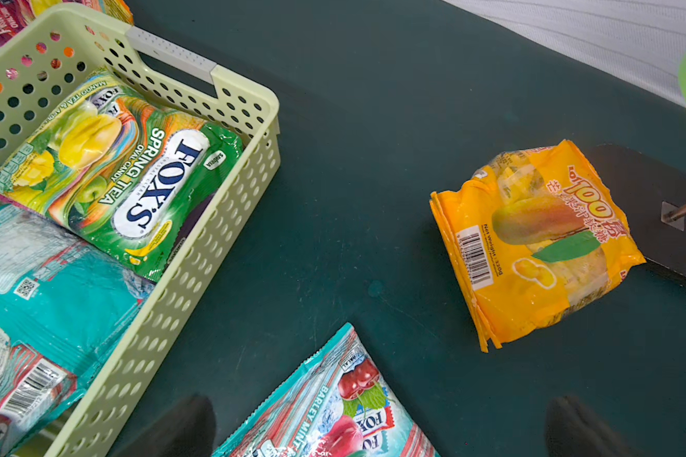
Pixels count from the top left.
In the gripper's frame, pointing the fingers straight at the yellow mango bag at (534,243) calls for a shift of 0.14 meters to the right and 0.07 meters down.
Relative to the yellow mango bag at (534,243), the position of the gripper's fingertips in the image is lower.
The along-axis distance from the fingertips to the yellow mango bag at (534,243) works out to 0.21 meters.
